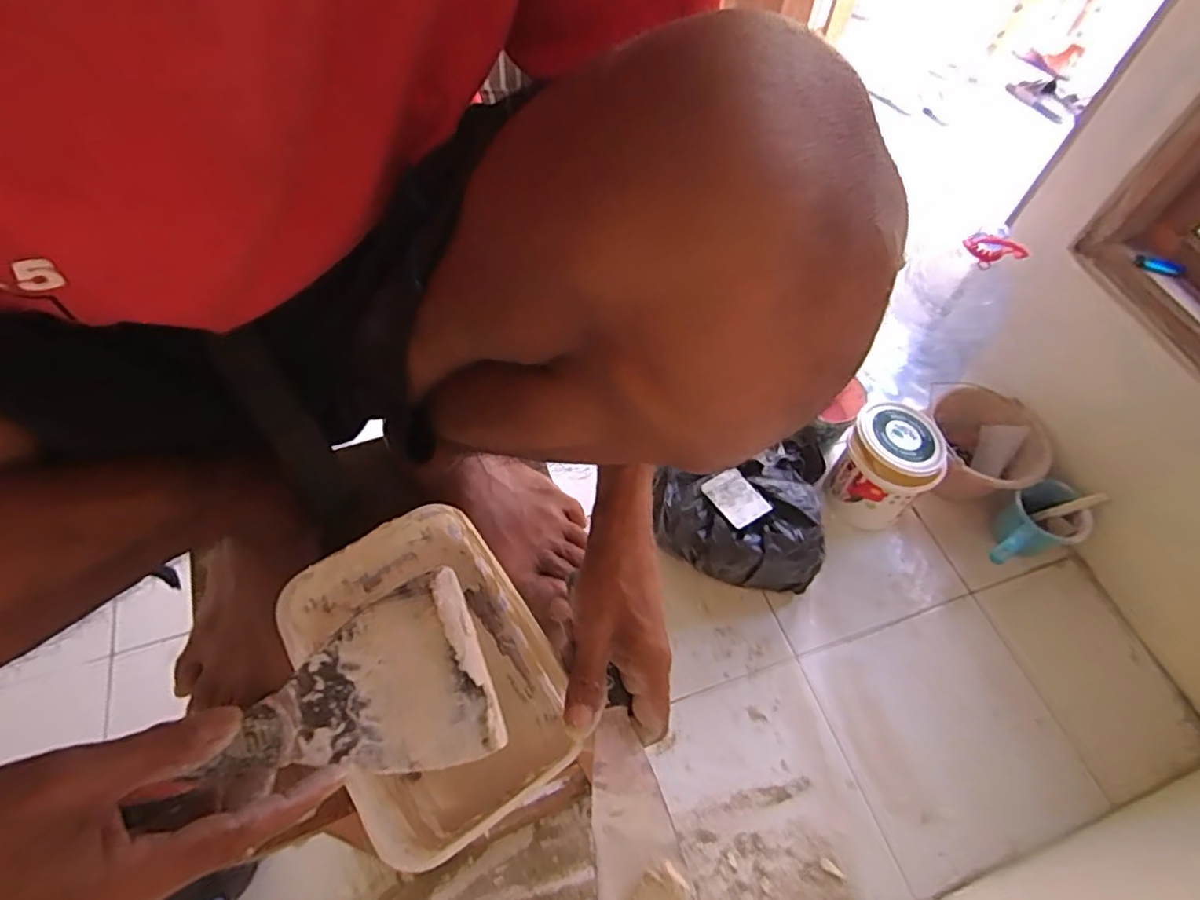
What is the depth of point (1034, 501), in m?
1.18
